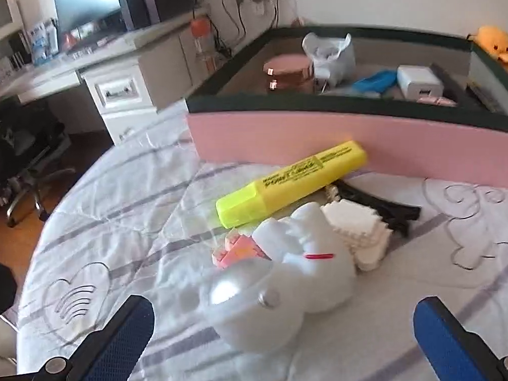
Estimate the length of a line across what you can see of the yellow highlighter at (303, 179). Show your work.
True size ≈ 10.5 cm
Edges: (219, 219), (365, 151)
Size in the image = √((365 − 219)² + (219 − 151)²) = 161 px
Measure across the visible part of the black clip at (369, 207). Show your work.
True size ≈ 5.3 cm
Edges: (336, 196), (413, 222)
Size in the image = √((413 − 336)² + (222 − 196)²) = 81 px
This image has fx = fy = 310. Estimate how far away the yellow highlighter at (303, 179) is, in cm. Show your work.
Depth = focal length × true size ÷ size in the image = 310 × 10.5 ÷ 161 = 20.2 cm
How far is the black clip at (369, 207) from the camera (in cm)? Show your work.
Depth = focal length × true size ÷ size in the image = 310 × 5.3 ÷ 81 = 20.3 cm
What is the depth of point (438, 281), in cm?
15.3
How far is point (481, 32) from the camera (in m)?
0.84
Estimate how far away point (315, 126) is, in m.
0.21
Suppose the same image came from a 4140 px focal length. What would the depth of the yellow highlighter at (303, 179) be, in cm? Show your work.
Depth = focal length × true size ÷ size in the image = 4140 × 10.5 ÷ 161 = 270.0 cm
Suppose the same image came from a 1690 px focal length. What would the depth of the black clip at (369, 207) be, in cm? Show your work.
Depth = focal length × true size ÷ size in the image = 1690 × 5.3 ÷ 81 = 110.6 cm
